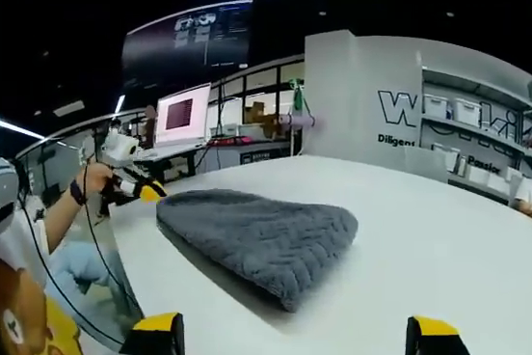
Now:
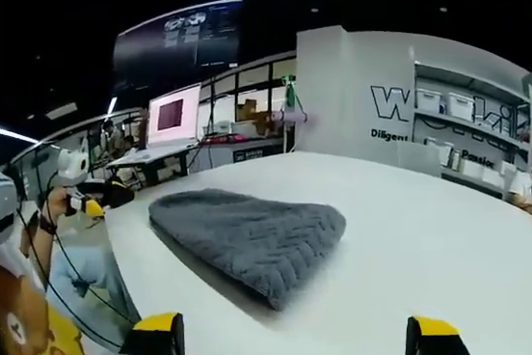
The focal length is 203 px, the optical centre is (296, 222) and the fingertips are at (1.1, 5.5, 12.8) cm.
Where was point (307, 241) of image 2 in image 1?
[320, 242]
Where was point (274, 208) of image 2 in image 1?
[284, 209]
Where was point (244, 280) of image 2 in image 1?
[256, 280]
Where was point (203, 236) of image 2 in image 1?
[212, 235]
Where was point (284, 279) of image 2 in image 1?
[298, 280]
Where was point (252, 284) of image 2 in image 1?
[265, 284]
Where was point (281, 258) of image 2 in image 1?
[295, 258]
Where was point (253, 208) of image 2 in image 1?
[264, 208]
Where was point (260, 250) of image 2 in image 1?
[272, 250]
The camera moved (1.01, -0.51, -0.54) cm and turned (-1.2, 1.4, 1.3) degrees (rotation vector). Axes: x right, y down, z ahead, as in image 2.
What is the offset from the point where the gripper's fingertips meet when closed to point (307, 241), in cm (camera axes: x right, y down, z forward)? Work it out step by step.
In image 1: (320, 242)
Lens distortion: small
Without the rotation = (320, 242) rotated by (1.2, -1.4, -1.3) degrees = (315, 237)
Shift in x = 315 - 307 = 8 px, too small to triangulate
Depth by eye ~ 24.8 cm
Right of the camera = (x - centre x) * depth / focal length = (307 - 296) * 24.8 / 203 = 1.3 cm
Down from the camera = (y - centre y) * depth / focal length = (241 - 222) * 24.8 / 203 = 2.3 cm
From the fingertips = (right, down, depth) - fingertips = (1.3, 2.3, 24.8) - (1.1, 5.5, 12.8) = (0.2, -3.2, 12.0) cm
Would closing now pinch that exact spot? no
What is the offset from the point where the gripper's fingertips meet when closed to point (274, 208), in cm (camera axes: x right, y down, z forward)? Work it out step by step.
In image 1: (284, 209)
Lens distortion: small
Without the rotation = (284, 209) rotated by (1.2, -1.4, -1.3) degrees = (279, 205)
Shift in x = 279 - 274 = 5 px, too small to triangulate
Depth by eye ~ 32.9 cm
Right of the camera = (x - centre x) * depth / focal length = (274 - 296) * 32.9 / 203 = -3.6 cm
Down from the camera = (y - centre y) * depth / focal length = (208 - 222) * 32.9 / 203 = -2.3 cm
From the fingertips = (right, down, depth) - fingertips = (-3.6, -2.3, 32.9) - (1.1, 5.5, 12.8) = (-4.7, -7.8, 20.1) cm
Would closing now pinch that exact spot? no
